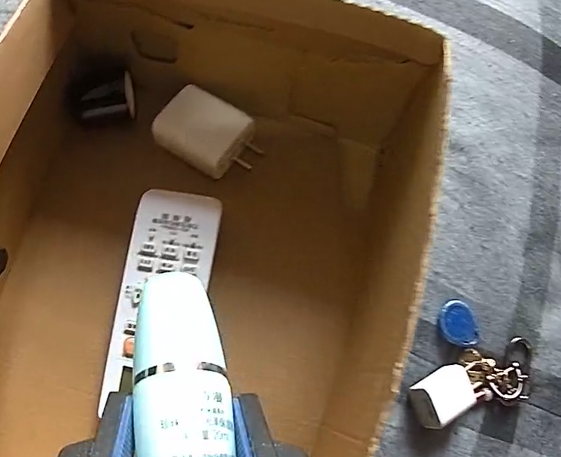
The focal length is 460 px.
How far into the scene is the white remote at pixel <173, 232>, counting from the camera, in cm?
25.0
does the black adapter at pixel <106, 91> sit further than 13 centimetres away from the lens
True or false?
True
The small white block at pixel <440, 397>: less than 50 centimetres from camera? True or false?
True
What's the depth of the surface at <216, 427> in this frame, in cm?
10.3
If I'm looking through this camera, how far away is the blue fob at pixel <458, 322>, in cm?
27.4
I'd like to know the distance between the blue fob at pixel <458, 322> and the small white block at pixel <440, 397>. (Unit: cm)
5.1
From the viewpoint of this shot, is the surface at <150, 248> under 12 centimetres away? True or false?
False
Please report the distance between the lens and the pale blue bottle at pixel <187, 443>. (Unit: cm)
9.7
